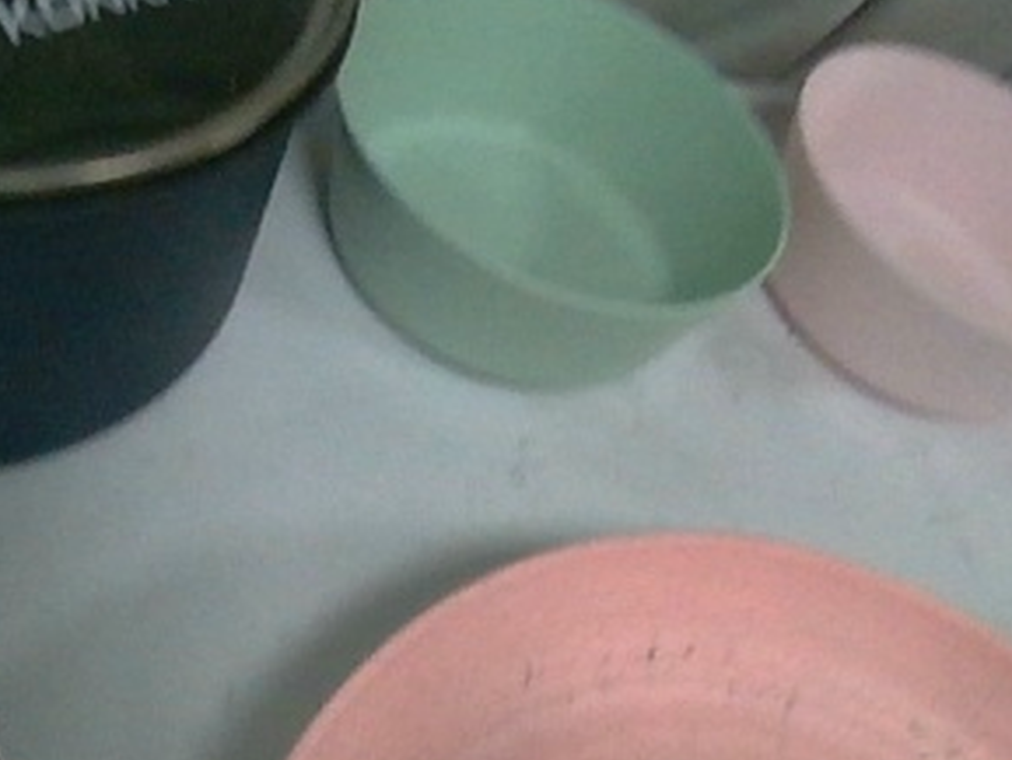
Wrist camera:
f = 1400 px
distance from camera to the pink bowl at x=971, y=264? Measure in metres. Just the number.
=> 0.447
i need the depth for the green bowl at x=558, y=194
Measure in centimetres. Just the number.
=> 39.7
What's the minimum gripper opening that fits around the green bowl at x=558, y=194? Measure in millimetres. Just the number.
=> 118
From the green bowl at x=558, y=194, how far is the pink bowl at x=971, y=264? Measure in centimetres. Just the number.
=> 14.7
